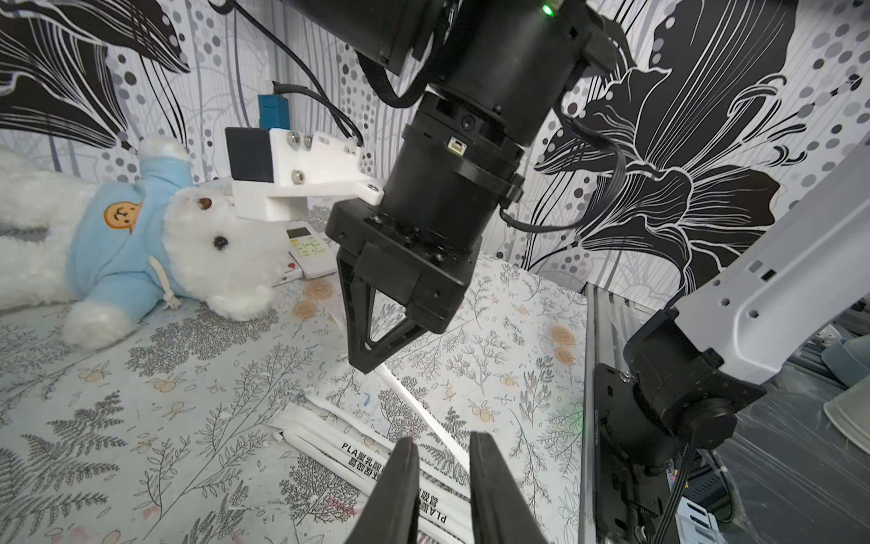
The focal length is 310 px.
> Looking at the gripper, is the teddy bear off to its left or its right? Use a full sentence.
The lateral correction needed for the teddy bear is to the left.
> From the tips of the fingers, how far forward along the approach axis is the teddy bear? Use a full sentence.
The approach depth from the fingertips to the teddy bear is about 21.6cm.
